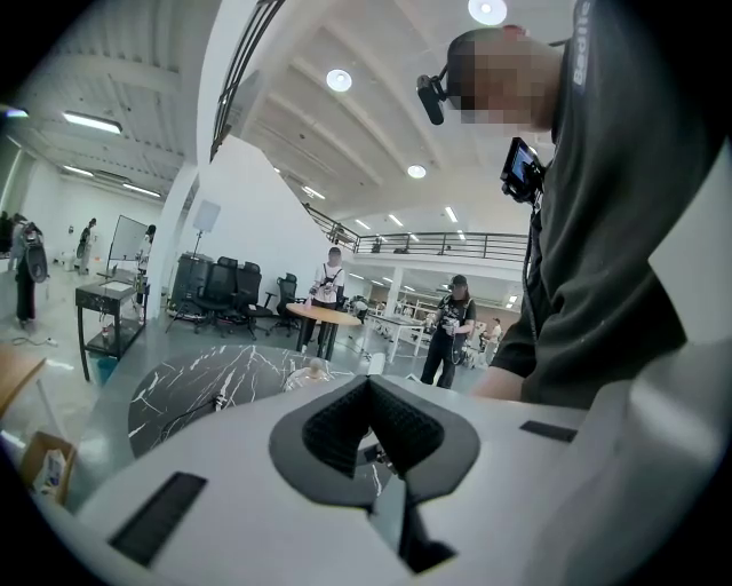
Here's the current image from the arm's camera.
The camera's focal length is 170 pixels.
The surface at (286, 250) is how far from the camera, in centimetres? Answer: 370.3 centimetres.
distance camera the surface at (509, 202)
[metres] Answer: 3.944 metres.
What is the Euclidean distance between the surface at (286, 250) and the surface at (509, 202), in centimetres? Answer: 636.7 centimetres.
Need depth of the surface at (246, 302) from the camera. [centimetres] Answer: 241.4 centimetres.
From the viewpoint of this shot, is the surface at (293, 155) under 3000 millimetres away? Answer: No.
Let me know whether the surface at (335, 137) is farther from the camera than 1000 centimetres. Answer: No.
